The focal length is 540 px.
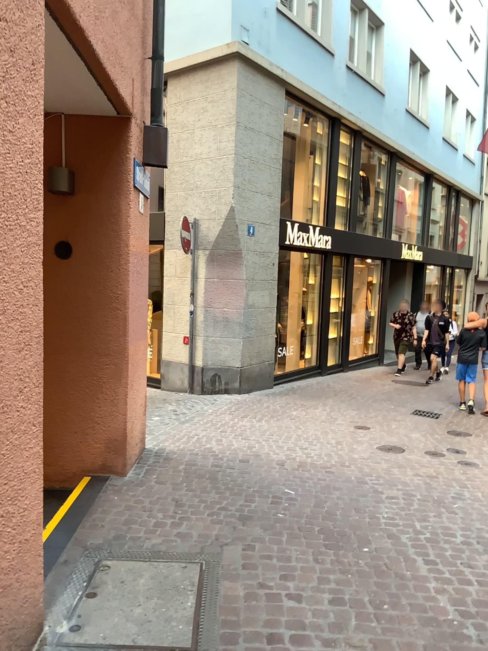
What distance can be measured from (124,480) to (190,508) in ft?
2.38

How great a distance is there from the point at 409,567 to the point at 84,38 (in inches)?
129

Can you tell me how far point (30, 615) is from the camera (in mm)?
2137

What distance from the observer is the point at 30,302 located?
1935 mm

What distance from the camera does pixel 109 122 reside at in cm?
402

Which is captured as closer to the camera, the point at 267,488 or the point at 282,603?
the point at 282,603

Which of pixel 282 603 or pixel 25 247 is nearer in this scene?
pixel 25 247

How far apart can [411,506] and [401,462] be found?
1.06 m

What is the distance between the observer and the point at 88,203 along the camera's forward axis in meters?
4.04

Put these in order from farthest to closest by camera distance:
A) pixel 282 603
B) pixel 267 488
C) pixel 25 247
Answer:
pixel 267 488 > pixel 282 603 > pixel 25 247

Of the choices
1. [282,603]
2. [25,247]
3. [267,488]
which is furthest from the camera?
[267,488]

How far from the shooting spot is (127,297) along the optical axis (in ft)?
14.2

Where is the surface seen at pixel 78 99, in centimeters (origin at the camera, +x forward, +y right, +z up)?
(357, -108, 145)

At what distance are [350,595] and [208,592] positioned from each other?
70cm

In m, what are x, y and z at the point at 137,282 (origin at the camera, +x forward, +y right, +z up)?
(4.56, -0.89, 0.30)

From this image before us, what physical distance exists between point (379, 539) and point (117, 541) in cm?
157

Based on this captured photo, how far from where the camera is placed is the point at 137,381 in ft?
15.5

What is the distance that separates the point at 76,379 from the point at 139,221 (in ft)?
4.45

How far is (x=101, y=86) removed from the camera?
3266 millimetres

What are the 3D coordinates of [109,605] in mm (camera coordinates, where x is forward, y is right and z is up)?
(2469, -609, -1307)

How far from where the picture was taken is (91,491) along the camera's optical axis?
3852 millimetres

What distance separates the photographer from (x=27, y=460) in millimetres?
1944
